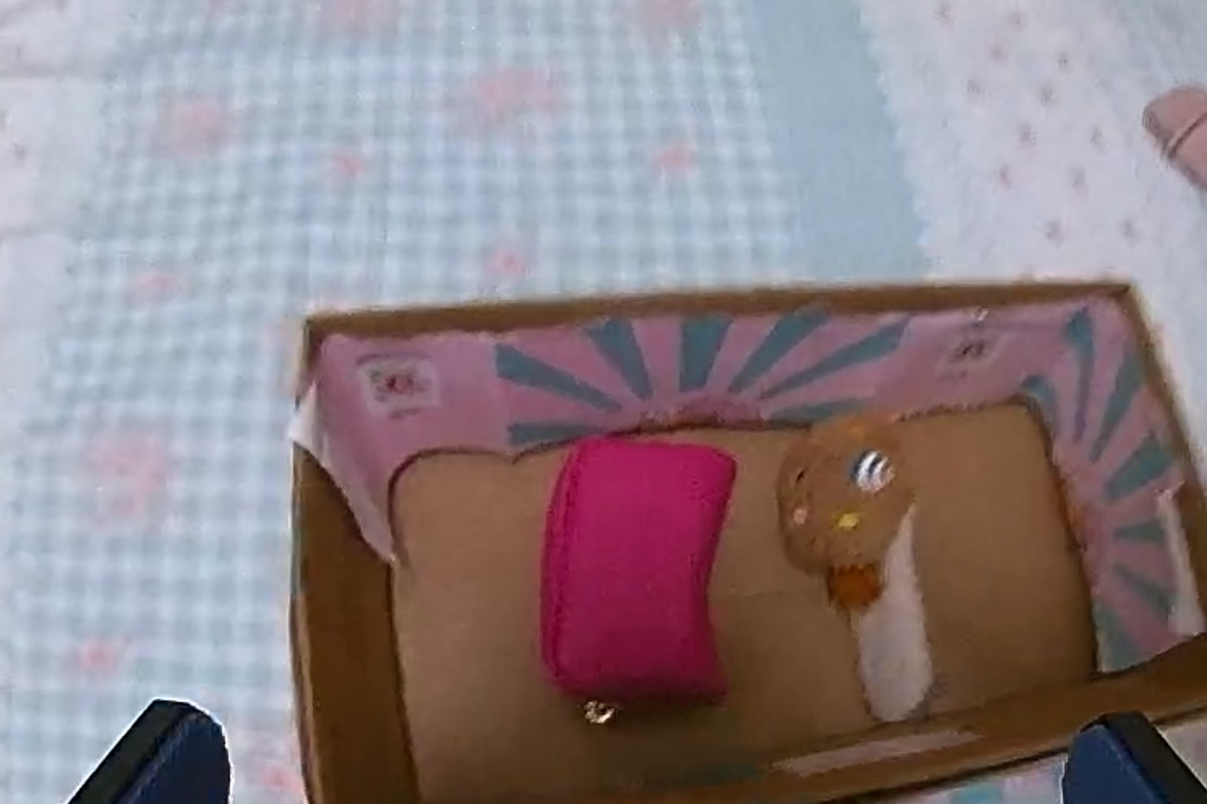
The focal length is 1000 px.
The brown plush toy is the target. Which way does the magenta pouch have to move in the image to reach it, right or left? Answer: Right
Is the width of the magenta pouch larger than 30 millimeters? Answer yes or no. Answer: Yes
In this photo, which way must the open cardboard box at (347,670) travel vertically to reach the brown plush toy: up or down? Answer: Up
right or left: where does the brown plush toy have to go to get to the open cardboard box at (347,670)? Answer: Left
